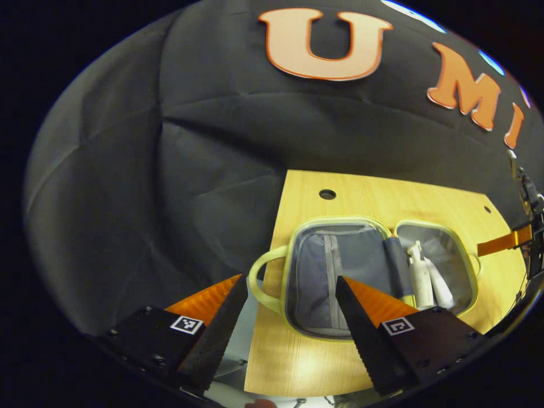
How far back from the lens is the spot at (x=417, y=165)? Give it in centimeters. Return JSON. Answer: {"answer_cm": 48.8}
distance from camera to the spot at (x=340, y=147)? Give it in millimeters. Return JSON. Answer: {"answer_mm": 517}
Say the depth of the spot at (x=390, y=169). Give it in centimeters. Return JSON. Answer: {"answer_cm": 54.4}
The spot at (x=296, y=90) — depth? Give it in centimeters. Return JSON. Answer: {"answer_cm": 38.3}
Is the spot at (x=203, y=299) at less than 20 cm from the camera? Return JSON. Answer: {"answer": true}
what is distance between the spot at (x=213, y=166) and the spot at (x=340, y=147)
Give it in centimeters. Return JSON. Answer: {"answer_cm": 43.4}
